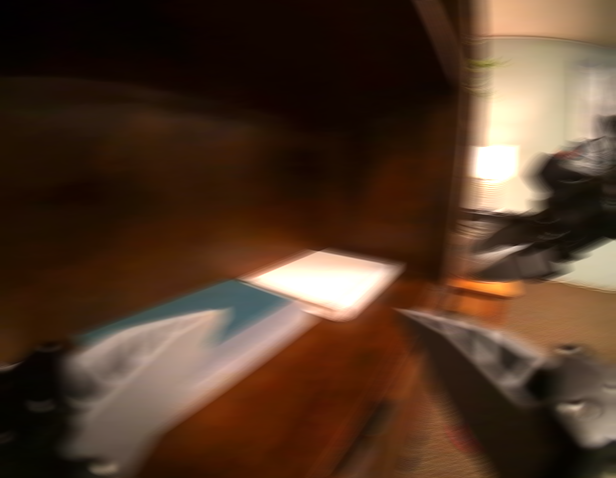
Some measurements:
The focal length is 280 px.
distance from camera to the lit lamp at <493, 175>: 2.401 metres.
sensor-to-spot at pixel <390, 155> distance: 0.592 metres.
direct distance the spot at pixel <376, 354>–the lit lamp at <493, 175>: 2.735 metres.
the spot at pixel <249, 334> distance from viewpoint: 0.311 metres.
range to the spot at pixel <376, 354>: 0.329 metres.
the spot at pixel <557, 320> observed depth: 1.786 metres.
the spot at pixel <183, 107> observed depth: 0.348 metres.
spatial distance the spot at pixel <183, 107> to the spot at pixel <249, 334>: 0.301 metres.
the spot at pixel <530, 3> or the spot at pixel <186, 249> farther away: The spot at pixel <530, 3>.
